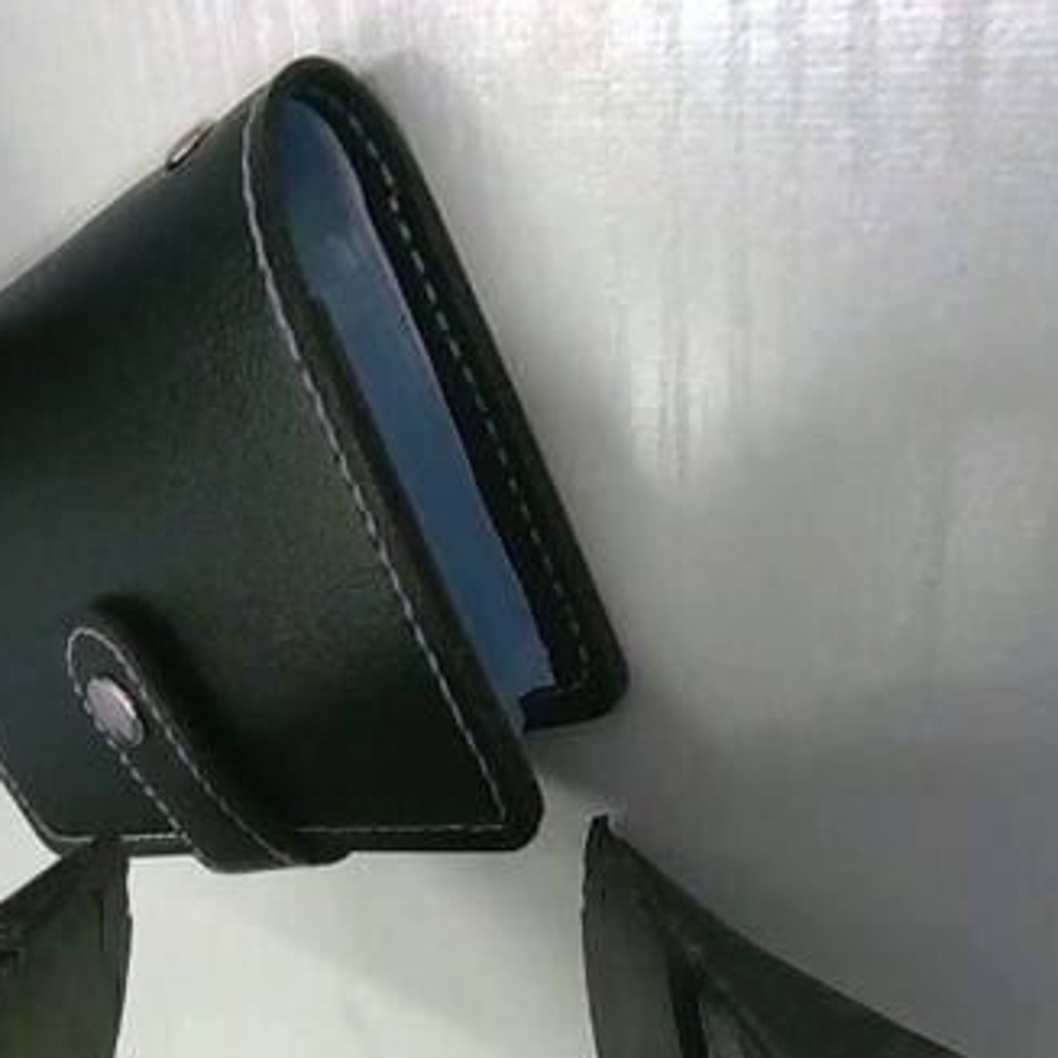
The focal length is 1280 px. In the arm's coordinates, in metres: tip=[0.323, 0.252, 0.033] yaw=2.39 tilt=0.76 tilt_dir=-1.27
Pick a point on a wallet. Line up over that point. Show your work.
Wallet: at (205, 535)
Going straight down, the gripper lands at: (354, 867)
Error right in the picture: about -0.016 m
Error up in the picture: about 0.039 m
Picture right, in the arm's axes = (cos(yaw), sin(yaw)) = (cos(2.39), sin(2.39)) = (-0.731, 0.683)
Picture up, in the arm's axes = (-sin(yaw), cos(yaw)) = (-0.683, -0.731)
Move = error right * picture right + error up * picture up = -0.016 * (-0.731, 0.683) + 0.039 * (-0.683, -0.731) = (-0.015, -0.039) m
Goal = tip + move = (0.323, 0.252) + (-0.015, -0.039) = (0.308, 0.213) m
Distance to move = sqrt((-0.015)^2 + (-0.039)^2) = 0.042 m
Lined up to begin with (within 0.02 m)? 0.042 >= 0.02, so no
